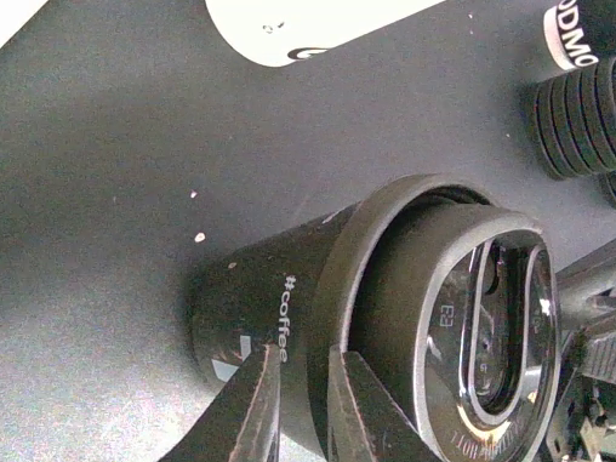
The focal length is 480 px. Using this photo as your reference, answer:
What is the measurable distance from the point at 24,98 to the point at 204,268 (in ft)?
0.288

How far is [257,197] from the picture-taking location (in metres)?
0.212

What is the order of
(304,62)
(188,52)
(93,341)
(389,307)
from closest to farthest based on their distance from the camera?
(389,307) < (93,341) < (188,52) < (304,62)

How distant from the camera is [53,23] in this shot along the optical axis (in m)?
0.164

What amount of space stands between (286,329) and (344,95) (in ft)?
0.556

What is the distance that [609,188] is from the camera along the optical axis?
1.579ft

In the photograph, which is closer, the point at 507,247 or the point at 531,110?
the point at 507,247

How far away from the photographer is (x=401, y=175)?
0.278 metres

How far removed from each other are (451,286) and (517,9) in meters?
0.391

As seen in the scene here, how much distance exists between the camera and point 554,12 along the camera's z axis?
0.434 metres

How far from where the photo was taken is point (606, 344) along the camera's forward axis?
0.132 meters

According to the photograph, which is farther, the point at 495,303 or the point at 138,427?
the point at 138,427

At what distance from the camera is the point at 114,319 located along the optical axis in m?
0.167

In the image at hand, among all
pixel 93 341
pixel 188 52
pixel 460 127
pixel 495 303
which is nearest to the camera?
pixel 495 303

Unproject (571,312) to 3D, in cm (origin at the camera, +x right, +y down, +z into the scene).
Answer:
(8.5, 2.6, 15.5)

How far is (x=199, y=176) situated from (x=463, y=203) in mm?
108

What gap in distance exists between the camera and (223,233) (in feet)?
0.654

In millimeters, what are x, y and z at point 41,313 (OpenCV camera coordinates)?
(-86, 27, 153)

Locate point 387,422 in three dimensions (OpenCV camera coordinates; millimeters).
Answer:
(11, 26, 65)

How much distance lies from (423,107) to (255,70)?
0.421 ft

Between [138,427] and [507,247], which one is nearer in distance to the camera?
[507,247]

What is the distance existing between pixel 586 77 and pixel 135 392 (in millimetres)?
384

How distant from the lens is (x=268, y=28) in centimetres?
18.9
